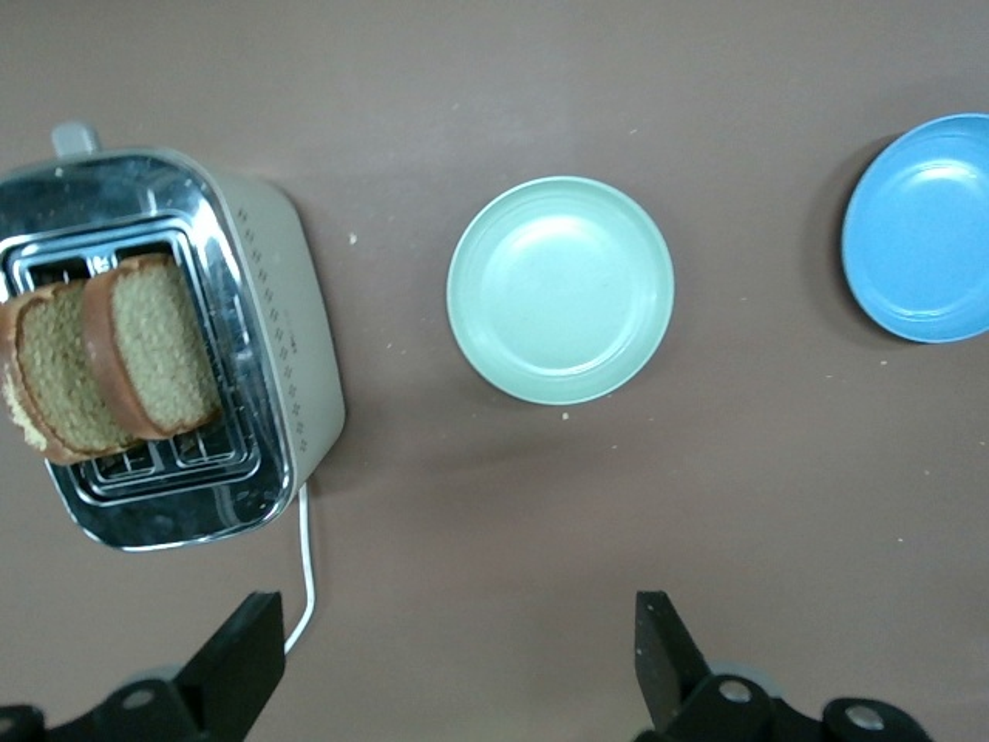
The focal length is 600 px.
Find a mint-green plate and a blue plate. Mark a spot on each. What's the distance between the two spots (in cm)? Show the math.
Mint-green plate: at (560, 291), depth ≈ 54.3 cm
Blue plate: at (926, 232), depth ≈ 54.1 cm
Difference in the image plane ≈ 33.9 cm
Depth difference = 54.3 - 54.1 = 0.2 cm
Straight-line distance = √(difference in the image plane² + depth difference²) = √(33.9² + 0.2²) = 33.9 cm
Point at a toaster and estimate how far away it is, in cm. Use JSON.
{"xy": [286, 342], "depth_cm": 41.4}
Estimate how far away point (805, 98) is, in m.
0.522
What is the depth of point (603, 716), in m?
0.643
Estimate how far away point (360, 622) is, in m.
0.609
